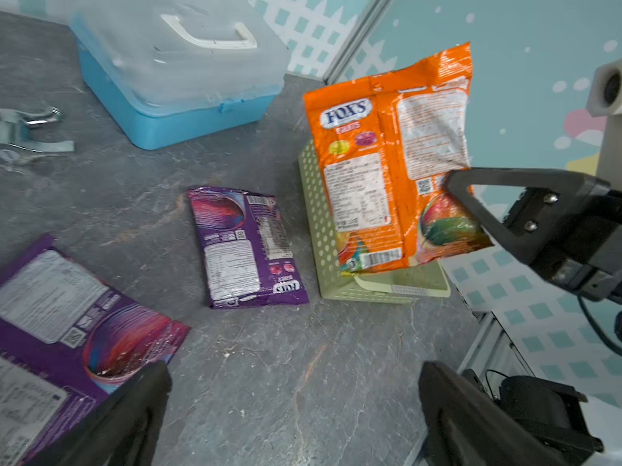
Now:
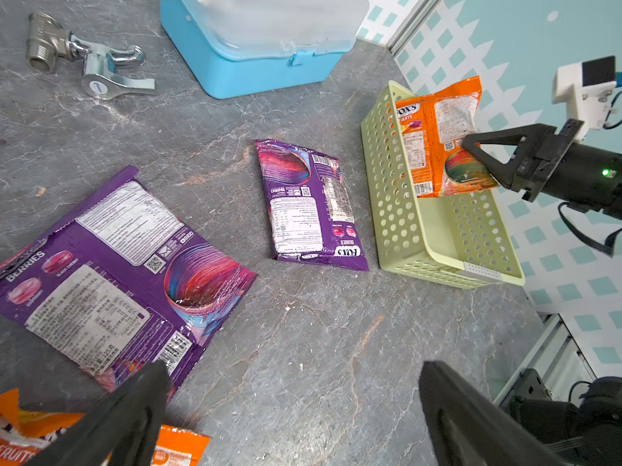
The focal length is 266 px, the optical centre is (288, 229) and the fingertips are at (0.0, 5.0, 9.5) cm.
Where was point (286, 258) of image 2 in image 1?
[222, 304]
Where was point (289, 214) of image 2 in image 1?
[223, 260]
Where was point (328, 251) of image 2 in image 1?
[267, 290]
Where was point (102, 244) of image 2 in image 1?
[10, 326]
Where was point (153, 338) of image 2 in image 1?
[71, 419]
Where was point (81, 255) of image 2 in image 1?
out of view
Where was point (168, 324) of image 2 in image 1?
[89, 400]
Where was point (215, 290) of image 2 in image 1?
[143, 353]
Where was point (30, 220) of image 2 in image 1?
out of view
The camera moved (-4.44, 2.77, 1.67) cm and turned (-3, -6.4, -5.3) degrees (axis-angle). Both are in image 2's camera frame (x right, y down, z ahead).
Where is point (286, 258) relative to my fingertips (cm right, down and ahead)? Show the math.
Match in image 1: (222, 304)
Lens distortion: small
Corrected for the turn = (222, 304) rotated by (3, 6.4, 5.3) degrees = (248, 283)
Shift in x = 248 - 286 = -38 px
Pixels from centre = 248 - 288 = -40 px
Depth = (focal length * move right - pixels from centre * move ahead) / shift = (266 * (-4.44) - (-40) * 1.67) / (-38) = (-1181.04 - (-66.8)) / (-38) = -1114.24 / (-38) = 29.3 cm
Right of the camera: about -0.3 cm
Down from the camera: about 3.0 cm
From the fingertips = (right, down, depth) - fingertips = (-0.3, 3.0, 29.3) - (0.0, 5.0, 9.5) = (-0.3, -2.0, 19.8) cm
Between the fingers? no
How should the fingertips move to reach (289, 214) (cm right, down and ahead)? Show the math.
Match in image 1: (223, 260)
Lens distortion: small
Corrected for the turn = (223, 260) rotated by (3, 6.4, 5.3) degrees = (252, 241)
Shift in x = 252 - 289 = -37 px
Pixels from centre = 252 - 288 = -36 px
Depth = (focal length * move right - pixels from centre * move ahead) / shift = (266 * (-4.44) - (-36) * 1.67) / (-37) = (-1181.04 - (-60.12)) / (-37) = -1120.92 / (-37) = 30.3 cm
Right of the camera: about 0.0 cm
Down from the camera: about -1.6 cm
From the fingertips = (right, down, depth) - fingertips = (0.0, -1.6, 30.3) - (0.0, 5.0, 9.5) = (0.0, -6.6, 20.8) cm
Between the fingers? no
